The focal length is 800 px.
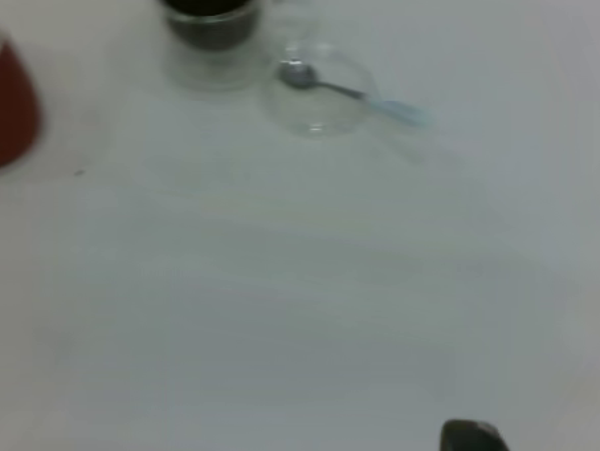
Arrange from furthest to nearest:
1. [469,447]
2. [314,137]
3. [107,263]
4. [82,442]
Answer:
[314,137] → [107,263] → [82,442] → [469,447]

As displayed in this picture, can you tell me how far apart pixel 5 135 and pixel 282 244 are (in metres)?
0.21

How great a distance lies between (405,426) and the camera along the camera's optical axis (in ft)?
1.57

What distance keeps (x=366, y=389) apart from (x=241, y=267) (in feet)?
0.39

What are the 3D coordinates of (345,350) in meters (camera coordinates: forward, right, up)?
(0.505, 0.028, -0.079)

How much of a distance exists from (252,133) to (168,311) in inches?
6.15

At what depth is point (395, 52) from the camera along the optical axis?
2.116ft

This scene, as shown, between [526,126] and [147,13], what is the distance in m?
0.32

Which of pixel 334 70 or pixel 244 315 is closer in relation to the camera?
pixel 244 315

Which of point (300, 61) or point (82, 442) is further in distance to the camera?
point (300, 61)

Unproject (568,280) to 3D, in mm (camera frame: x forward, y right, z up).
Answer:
(531, 175, -36)

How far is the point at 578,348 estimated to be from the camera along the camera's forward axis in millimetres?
505

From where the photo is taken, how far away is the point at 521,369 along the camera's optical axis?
49.7 centimetres

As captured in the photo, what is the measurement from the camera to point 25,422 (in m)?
0.48

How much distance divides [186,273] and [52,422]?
126 millimetres

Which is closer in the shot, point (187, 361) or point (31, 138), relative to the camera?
point (187, 361)

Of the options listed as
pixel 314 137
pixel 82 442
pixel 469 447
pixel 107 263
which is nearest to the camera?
pixel 469 447

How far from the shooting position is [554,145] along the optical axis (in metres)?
0.59

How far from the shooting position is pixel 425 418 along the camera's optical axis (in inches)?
18.92

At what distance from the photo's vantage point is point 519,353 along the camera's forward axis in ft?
1.65

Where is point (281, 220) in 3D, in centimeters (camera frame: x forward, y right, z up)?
(55.9, -1.3, 0.3)

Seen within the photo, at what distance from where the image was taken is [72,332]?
51.3 centimetres

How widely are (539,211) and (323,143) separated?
0.16 meters
